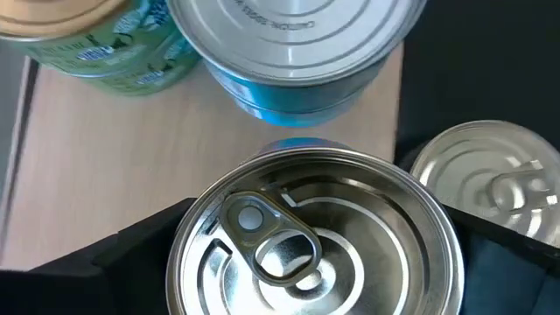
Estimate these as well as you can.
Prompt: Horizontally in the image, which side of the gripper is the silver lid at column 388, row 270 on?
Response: right

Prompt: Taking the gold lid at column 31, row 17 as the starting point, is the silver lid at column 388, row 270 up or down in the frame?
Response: down

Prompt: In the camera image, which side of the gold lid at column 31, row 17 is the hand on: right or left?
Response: right

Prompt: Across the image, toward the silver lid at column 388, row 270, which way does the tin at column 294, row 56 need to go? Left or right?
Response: right

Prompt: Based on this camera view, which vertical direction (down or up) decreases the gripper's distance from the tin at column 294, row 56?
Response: up

